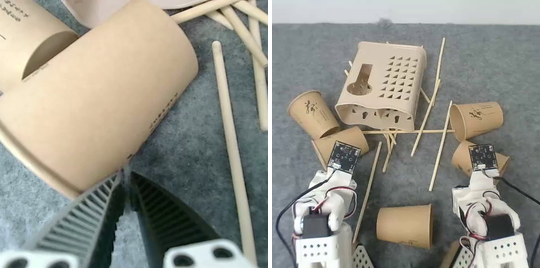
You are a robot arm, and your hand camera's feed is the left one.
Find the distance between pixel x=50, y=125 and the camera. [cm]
Around 11.2 centimeters

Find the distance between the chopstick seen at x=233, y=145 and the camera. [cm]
Around 13.8 centimeters

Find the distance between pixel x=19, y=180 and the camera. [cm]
Around 17.7 centimeters

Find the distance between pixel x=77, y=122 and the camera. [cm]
Around 11.4 centimeters

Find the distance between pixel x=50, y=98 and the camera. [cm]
Around 11.4 centimeters

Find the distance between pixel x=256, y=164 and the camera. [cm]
Around 13.5 centimeters

